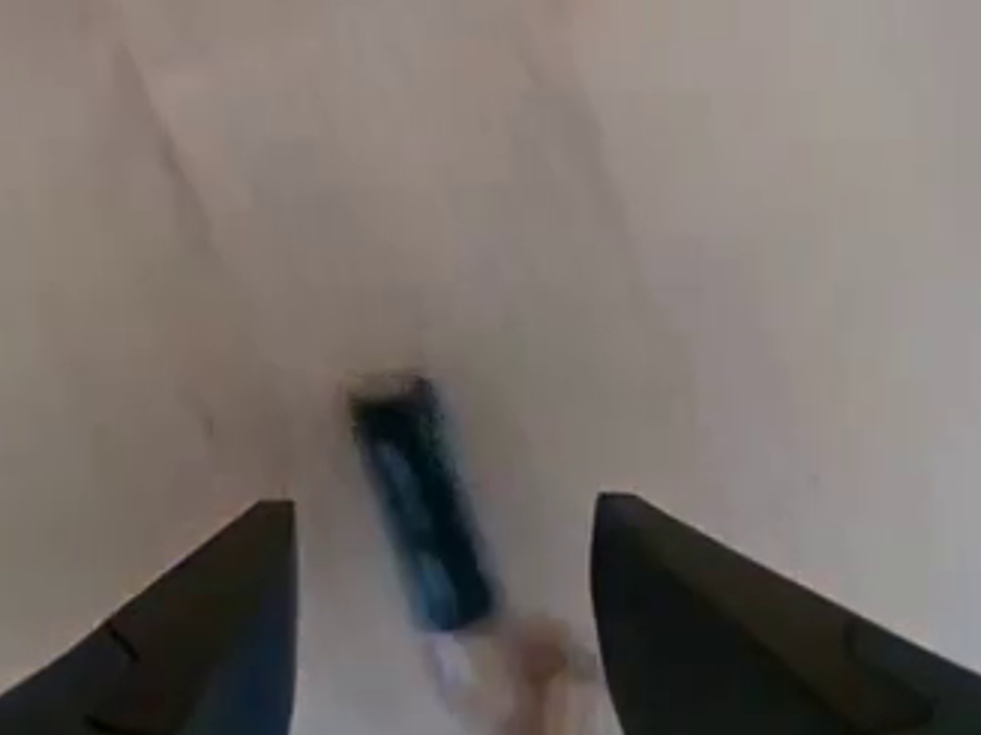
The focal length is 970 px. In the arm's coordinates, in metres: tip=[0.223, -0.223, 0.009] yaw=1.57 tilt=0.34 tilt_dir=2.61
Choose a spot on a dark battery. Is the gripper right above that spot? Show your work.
Dark battery: at (418, 493)
Going straight down, the gripper lands at: (424, 532)
Offset right in the picture ≈ -0.001 m
Offset up in the picture ≈ 0.005 m
Picture right, in the arm's axes = (cos(yaw), sin(yaw)) = (cos(1.57), sin(1.57)) = (0.001, 1.000)
Picture up, in the arm's axes = (-sin(yaw), cos(yaw)) = (-1.000, 0.001)
Move = offset right × picture right + offset up × picture up = -0.001 × (0.001, 1.000) + 0.005 × (-1.000, 0.001) = (-0.005, -0.001) m
New position = tip + move = (0.223, -0.223) + (-0.005, -0.001) = (0.218, -0.224) m
Distance to move = √((-0.005)² + (-0.001)²) = 0.005 m
Lined up (within 0.02 m)? 0.005 < 0.02, so yes
